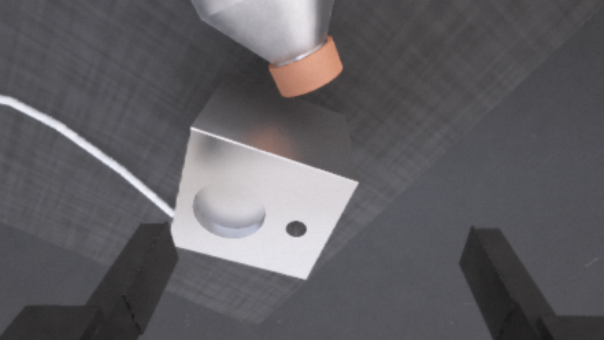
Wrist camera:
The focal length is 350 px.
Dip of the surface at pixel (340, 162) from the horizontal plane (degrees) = 90 deg
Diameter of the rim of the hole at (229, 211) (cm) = 3 cm
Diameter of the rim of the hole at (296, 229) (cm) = 1 cm
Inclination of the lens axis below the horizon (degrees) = 59 deg
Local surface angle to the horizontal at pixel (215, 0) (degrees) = 33 deg
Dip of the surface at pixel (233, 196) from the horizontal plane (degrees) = 0 deg
